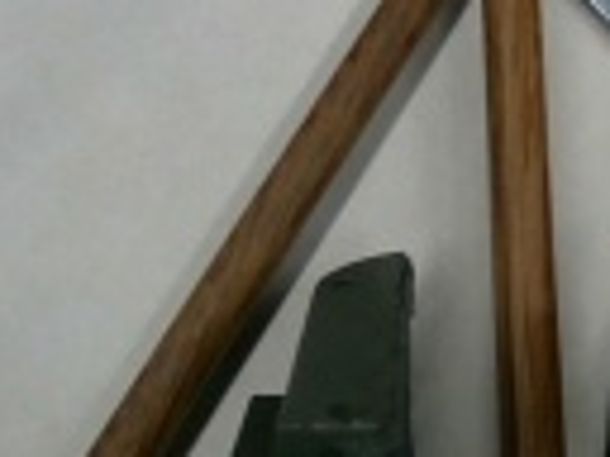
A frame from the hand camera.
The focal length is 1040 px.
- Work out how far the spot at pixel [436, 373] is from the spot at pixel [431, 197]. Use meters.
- Estimated: 0.020 meters.
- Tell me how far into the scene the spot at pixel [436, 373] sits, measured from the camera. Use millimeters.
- 110 millimeters or so.
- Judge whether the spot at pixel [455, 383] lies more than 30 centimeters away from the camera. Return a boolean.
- false
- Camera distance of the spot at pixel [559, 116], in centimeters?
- Depth: 11.6 centimeters.
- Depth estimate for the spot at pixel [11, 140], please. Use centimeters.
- About 12.0 centimeters.
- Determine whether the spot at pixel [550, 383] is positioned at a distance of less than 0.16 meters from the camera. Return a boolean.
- true
